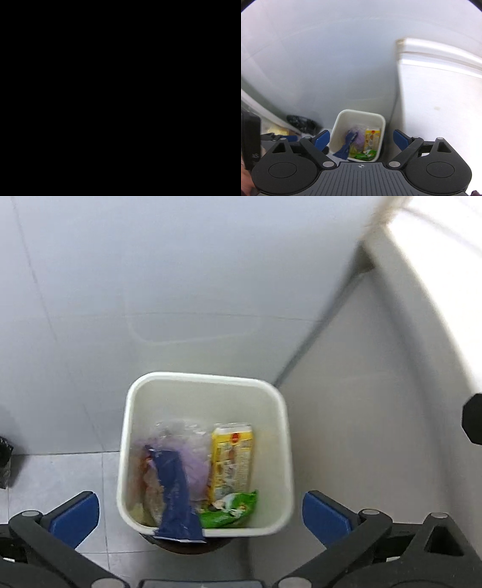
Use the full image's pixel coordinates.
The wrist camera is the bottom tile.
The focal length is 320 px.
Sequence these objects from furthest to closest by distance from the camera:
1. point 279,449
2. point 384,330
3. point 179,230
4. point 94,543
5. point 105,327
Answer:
point 94,543 > point 279,449 > point 105,327 > point 384,330 > point 179,230

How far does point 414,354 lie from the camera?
24.3 centimetres

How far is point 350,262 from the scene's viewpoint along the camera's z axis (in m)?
0.310

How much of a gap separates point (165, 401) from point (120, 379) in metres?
0.079

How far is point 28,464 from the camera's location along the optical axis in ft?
2.442

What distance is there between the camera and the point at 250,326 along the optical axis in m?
0.395

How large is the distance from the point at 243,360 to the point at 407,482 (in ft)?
0.947

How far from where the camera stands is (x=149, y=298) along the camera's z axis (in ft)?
1.048

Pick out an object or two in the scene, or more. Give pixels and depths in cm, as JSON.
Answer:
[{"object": "green wrapper", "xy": [231, 506], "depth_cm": 47.8}, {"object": "bin", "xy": [135, 403], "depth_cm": 42.1}, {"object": "yellow box", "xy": [232, 459], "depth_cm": 51.2}]

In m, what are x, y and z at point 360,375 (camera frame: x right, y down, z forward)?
(0.138, -0.021, 0.341)

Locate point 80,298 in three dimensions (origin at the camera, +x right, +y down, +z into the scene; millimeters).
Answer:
(-167, -103, 293)

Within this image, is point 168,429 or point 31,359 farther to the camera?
point 168,429

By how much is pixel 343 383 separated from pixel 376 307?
10.9 cm

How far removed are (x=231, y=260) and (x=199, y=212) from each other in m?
0.066

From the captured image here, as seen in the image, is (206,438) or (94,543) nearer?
(206,438)

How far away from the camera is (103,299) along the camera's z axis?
0.997 ft

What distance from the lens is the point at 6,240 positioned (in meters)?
0.197

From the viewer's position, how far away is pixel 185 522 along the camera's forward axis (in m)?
0.341
